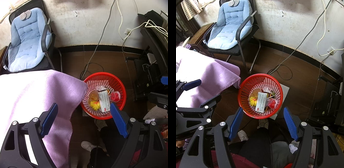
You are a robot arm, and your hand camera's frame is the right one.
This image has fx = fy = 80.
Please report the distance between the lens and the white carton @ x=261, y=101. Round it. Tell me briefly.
The distance between the lens and the white carton @ x=261, y=101 is 38 centimetres.

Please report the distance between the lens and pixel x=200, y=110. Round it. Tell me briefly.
The distance between the lens and pixel x=200, y=110 is 9 centimetres.

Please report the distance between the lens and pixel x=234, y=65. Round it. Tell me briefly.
The distance between the lens and pixel x=234, y=65 is 32 centimetres.

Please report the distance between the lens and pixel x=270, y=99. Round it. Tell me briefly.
The distance between the lens and pixel x=270, y=99 is 38 centimetres.

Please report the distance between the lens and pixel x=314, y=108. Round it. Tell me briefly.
The distance between the lens and pixel x=314, y=108 is 69 centimetres.

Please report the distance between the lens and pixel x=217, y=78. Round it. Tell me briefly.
The distance between the lens and pixel x=217, y=78 is 23 centimetres.

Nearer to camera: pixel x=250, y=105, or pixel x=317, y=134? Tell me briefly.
Depth-wise, of pixel x=250, y=105 and pixel x=317, y=134, the nearer is pixel x=317, y=134.

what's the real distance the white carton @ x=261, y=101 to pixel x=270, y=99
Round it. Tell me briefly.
distance from the white carton @ x=261, y=101 to pixel x=270, y=99 is roughly 5 centimetres

